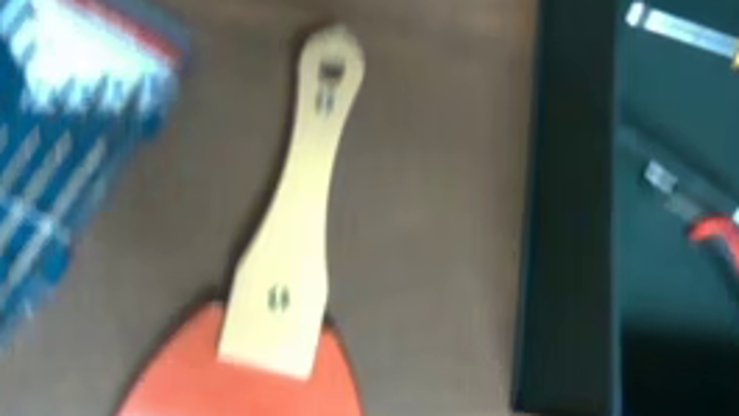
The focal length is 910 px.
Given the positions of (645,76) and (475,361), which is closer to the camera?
(475,361)

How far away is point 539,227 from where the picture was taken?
1.150 ft

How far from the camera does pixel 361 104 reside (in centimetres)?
35.8

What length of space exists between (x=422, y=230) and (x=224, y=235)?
7.6 cm

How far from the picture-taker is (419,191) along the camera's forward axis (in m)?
0.357

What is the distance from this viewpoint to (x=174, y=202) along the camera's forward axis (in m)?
0.337

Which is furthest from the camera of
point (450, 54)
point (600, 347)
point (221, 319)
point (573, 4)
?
point (450, 54)

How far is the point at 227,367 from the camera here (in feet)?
1.043

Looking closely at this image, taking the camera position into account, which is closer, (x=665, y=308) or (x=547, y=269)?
(x=547, y=269)

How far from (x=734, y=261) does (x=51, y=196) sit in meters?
0.265

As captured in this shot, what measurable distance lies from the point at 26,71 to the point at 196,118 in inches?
2.50

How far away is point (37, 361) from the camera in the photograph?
0.318 meters

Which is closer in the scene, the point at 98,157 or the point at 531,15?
the point at 98,157

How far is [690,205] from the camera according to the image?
367 millimetres

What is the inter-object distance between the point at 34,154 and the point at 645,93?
0.244 metres

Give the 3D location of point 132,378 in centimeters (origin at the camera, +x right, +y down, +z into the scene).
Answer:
(-8.4, 6.0, 32.4)

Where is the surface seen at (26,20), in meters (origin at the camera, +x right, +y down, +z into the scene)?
(-0.127, -0.069, 0.333)

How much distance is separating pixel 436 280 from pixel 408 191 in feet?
0.119

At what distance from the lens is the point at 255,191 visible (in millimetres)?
344

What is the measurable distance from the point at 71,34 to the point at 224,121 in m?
0.065

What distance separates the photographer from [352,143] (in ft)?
1.165

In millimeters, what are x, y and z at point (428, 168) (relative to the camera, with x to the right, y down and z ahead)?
(23, -16, 359)

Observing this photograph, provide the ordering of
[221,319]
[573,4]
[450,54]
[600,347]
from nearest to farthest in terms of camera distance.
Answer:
1. [600,347]
2. [221,319]
3. [573,4]
4. [450,54]
